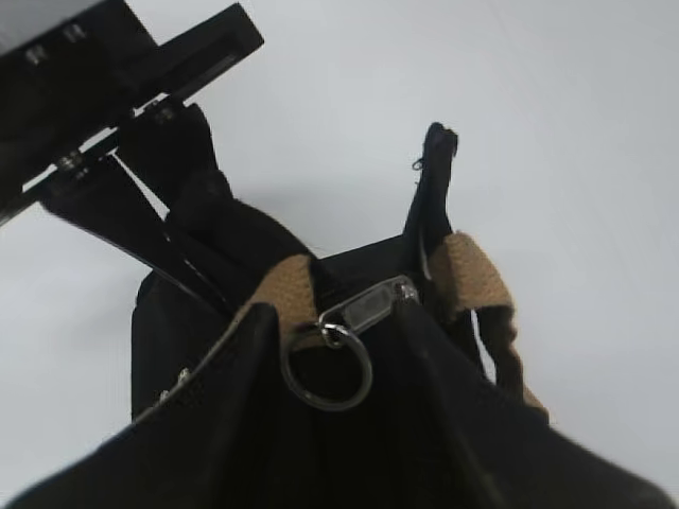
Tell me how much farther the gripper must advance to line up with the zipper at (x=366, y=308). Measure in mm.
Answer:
20 mm
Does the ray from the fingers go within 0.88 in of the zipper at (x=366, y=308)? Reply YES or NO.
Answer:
YES
